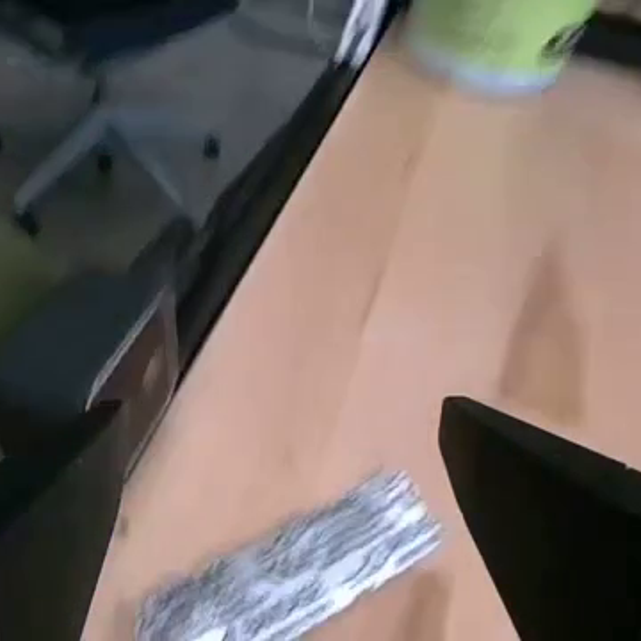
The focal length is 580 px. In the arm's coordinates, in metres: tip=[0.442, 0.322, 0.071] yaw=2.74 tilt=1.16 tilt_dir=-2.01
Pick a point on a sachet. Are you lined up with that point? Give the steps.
Sachet: pixel (291, 556)
Where the gripper would land if lowered straight down: (261, 566)
Offset right in the image ≈ 0.009 m
Offset up in the image ≈ 0.003 m
Image right, in the arm's axes = (cos(yaw), sin(yaw)) = (cos(2.74), sin(2.74)) = (-0.920, 0.391)
Image up, in the arm's axes = (-sin(yaw), cos(yaw)) = (-0.391, -0.920)
Move = offset right · image right + offset up · image up = 0.009 · (-0.920, 0.391) + 0.003 · (-0.391, -0.920) = (-0.009, 0.001) m
Goal = tip + move = (0.442, 0.322) + (-0.009, 0.001) = (0.433, 0.323) m
Distance to move = √((-0.009)² + 0.001²) = 0.009 m
Lined up (within 0.02 m)? 0.009 < 0.02, so yes
